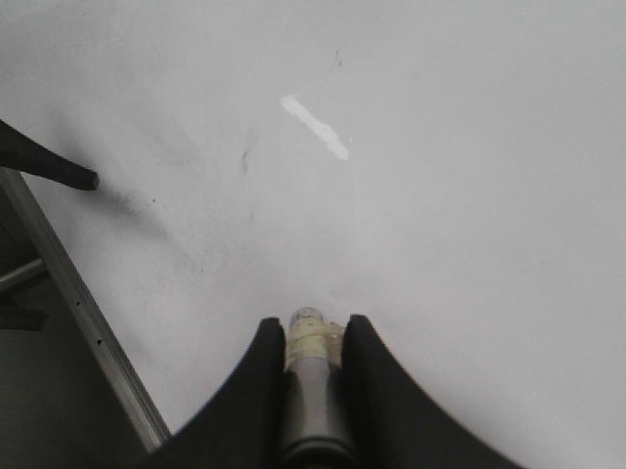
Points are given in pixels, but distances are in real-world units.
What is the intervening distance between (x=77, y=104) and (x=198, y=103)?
0.119 meters

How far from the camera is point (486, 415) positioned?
19.4cm

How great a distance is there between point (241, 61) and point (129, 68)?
0.314ft

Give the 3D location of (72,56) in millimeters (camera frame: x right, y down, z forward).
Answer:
(-179, -123, 354)

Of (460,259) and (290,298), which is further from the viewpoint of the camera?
(290,298)

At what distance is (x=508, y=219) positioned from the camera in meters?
0.193

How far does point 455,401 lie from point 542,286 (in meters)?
0.059

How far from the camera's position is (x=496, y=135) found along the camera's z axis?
0.647 ft

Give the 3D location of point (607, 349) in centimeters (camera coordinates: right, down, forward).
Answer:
(10.5, 4.5, 17.4)

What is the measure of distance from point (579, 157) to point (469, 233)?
4.9 centimetres

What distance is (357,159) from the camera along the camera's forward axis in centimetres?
22.9

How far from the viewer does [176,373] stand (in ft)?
0.914

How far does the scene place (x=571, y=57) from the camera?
0.184m

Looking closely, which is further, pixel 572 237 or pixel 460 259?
pixel 460 259

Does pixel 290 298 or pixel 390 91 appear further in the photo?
pixel 290 298

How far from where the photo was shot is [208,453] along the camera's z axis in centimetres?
6.3

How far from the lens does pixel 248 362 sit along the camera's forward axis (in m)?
0.090

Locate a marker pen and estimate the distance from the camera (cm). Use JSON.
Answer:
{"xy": [311, 376], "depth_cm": 10.2}
